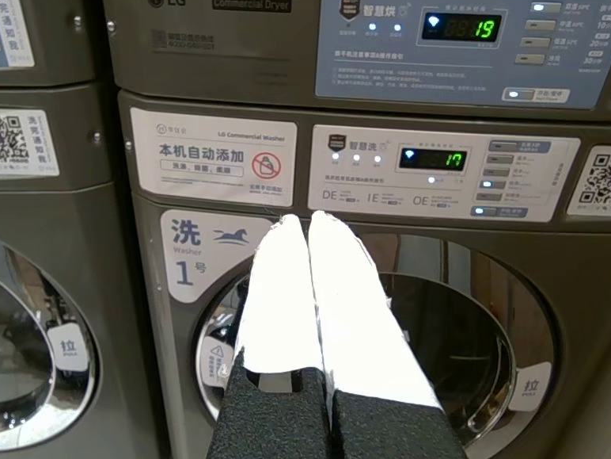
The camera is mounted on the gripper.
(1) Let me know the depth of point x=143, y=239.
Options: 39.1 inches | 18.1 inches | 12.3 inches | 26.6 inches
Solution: 26.6 inches
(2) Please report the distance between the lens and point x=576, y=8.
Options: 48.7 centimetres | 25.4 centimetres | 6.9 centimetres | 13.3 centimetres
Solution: 48.7 centimetres
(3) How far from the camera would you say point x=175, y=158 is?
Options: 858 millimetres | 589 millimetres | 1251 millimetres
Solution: 589 millimetres
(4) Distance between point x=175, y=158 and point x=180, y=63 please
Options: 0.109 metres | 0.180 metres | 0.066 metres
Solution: 0.109 metres
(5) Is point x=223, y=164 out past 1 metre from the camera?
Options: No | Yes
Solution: No
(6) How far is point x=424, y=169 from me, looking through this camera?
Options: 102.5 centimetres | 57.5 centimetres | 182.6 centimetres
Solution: 57.5 centimetres
